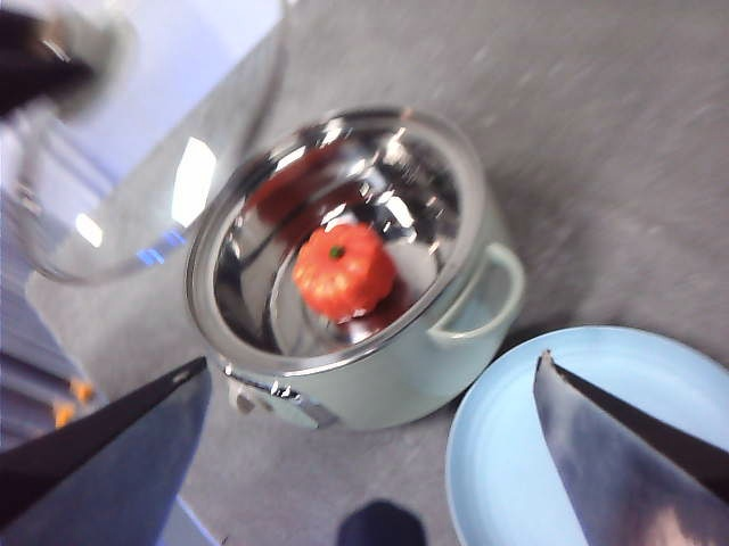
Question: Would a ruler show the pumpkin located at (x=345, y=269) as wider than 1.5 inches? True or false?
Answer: True.

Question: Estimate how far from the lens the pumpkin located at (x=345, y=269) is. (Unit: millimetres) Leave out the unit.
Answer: 388

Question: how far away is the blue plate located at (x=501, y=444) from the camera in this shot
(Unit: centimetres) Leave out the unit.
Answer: 37.3

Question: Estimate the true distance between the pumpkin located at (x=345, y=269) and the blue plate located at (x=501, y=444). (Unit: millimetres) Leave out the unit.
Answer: 171

